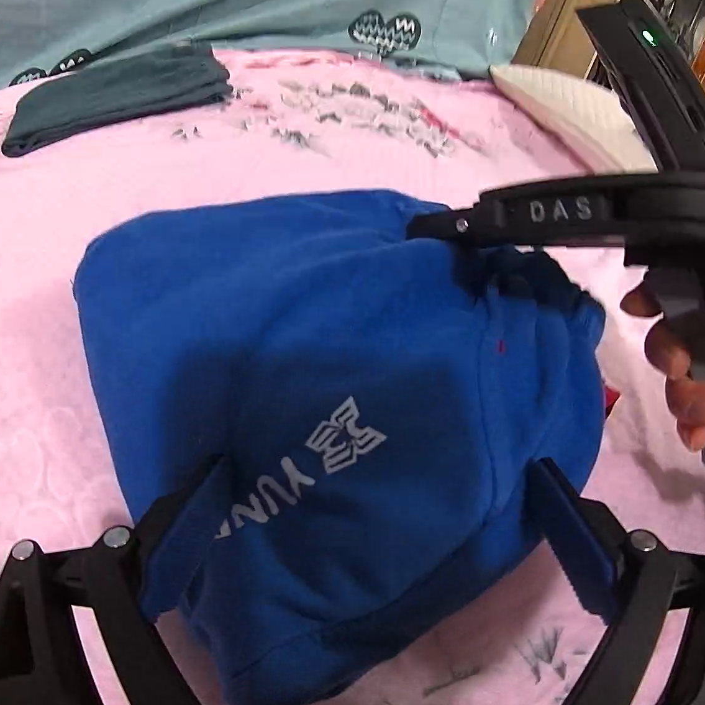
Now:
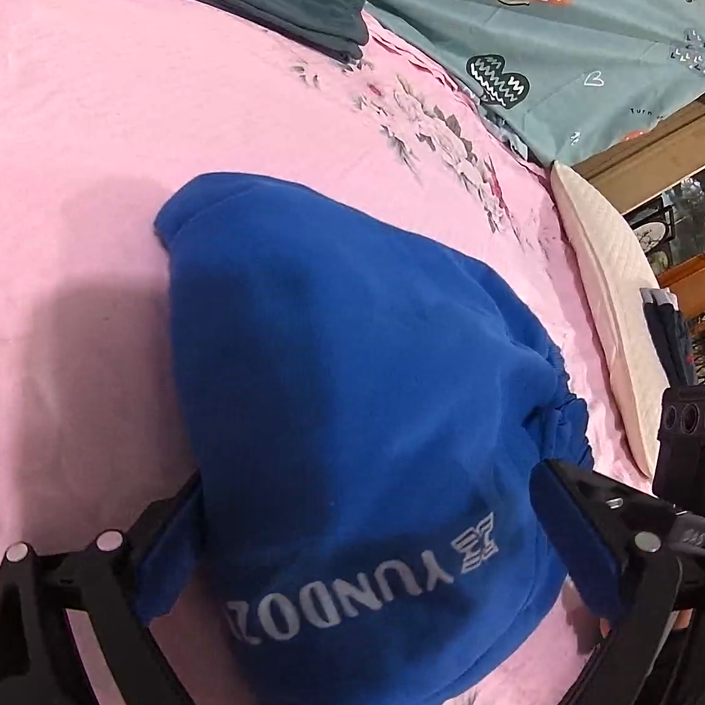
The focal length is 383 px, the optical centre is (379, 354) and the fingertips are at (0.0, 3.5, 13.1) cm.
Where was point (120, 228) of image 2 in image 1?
[61, 318]
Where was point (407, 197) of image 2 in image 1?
[315, 173]
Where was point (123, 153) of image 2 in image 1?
[52, 271]
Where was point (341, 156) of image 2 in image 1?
[234, 175]
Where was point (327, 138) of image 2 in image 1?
[214, 169]
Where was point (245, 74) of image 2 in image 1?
[130, 164]
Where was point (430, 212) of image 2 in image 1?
[346, 173]
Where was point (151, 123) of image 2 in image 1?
[66, 240]
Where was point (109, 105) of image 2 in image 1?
[35, 247]
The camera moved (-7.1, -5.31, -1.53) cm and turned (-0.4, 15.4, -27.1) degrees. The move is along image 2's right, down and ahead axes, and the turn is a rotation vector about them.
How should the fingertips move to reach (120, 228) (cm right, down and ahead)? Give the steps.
In image 1: (61, 318)
Lens distortion: too large to triangulate
Depth ≈ 11.7 cm
Right of the camera ≈ -10.0 cm
Down from the camera ≈ -4.8 cm
Offset = (right, down, depth) − fingertips = (-10.0, -4.8, 11.7) − (0.0, 3.5, 13.1) = (-10.0, -8.3, -1.4) cm
Between the fingers? no
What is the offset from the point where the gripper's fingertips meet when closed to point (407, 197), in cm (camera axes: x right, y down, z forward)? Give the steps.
In image 1: (315, 173)
Lens distortion: large, but it has little effect on this depth
With the camera's turn undone = (315, 173) rotated by (0.4, -15.4, 27.1) degrees = (305, 126)
Shift in x = 305 − 407 = -102 px
Pixels from centre = 305 − 379 = -74 px
Depth = (focal length × move right − pixels from centre × move ahead) / shift = (383 × (-7.1) − (-74) × (-1.53)) / (-102) = (-2719.3 − 113.22) / (-102) = -2832.52 / (-102) = 27.8 cm
Right of the camera ≈ 2.2 cm
Down from the camera ≈ -12.0 cm
Offset = (right, down, depth) − fingertips = (2.2, -12.0, 27.8) − (0.0, 3.5, 13.1) = (2.2, -15.5, 14.7) cm
Between the fingers? no
